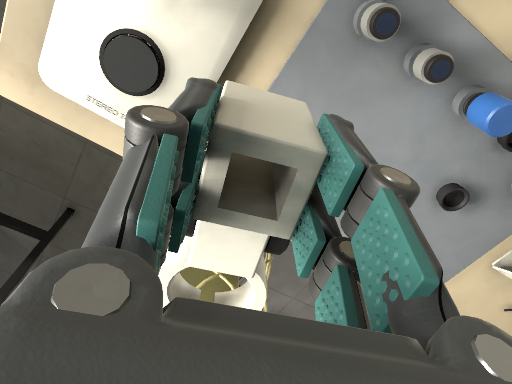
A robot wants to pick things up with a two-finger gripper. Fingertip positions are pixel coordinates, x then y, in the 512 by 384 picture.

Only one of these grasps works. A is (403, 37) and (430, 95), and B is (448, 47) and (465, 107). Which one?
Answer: A

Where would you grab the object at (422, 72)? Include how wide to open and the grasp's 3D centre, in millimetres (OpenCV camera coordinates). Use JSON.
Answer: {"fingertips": [[409, 86], [441, 36]], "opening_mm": 54, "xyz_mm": [180, -139, 345]}

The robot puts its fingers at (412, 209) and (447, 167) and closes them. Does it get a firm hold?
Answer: No

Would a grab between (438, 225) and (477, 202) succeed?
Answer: No

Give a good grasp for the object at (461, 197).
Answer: [[431, 207], [470, 181]]

